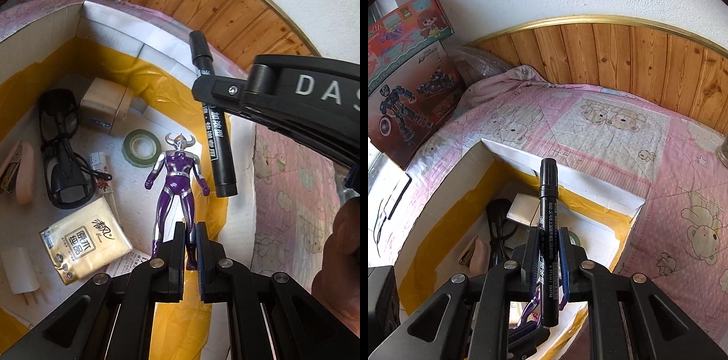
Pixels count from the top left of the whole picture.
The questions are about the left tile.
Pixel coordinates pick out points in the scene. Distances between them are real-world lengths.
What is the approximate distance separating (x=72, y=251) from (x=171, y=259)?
0.101 meters

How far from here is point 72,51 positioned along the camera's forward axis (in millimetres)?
142

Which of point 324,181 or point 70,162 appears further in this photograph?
point 324,181

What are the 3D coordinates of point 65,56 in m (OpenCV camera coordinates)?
(-0.131, -0.136, 0.139)

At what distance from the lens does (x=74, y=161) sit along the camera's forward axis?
154 millimetres

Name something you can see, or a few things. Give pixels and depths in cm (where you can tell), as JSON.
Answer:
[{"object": "beige small box", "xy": [104, 108], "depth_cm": 16.2}, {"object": "stapler", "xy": [16, 172]}, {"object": "tissue pack", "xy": [84, 237], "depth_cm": 13.5}, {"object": "white charger", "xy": [21, 268]}, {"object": "green tape roll", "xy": [142, 145], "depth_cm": 21.6}, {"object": "open white cardboard box", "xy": [161, 51], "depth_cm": 14.1}]

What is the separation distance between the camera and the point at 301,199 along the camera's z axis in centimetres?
40.1

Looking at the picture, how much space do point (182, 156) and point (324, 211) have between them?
619mm

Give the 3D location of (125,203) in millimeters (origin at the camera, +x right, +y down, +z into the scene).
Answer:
(-60, 26, 194)

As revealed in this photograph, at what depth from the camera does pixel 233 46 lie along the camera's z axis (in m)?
0.407

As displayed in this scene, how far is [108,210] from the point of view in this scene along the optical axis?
0.151m

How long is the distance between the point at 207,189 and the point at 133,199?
3.74 inches

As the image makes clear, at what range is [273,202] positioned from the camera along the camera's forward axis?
328mm

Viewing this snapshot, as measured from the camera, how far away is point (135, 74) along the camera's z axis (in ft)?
0.586

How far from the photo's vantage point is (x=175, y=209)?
219 mm

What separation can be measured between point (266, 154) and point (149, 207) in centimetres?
28.7

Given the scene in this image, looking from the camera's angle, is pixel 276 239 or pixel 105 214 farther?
pixel 276 239

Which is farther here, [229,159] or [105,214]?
[105,214]
